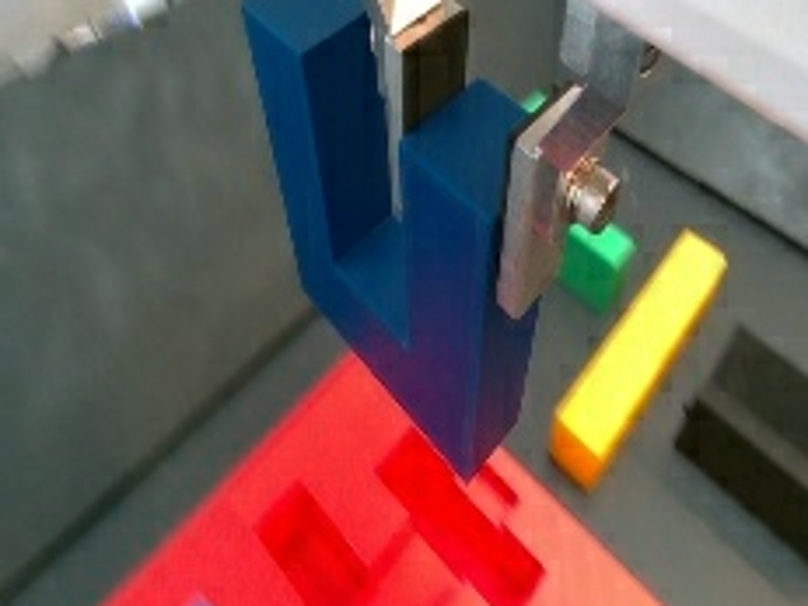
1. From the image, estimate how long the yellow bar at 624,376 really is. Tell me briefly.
Measured along its longest side, the yellow bar at 624,376 is about 202mm.
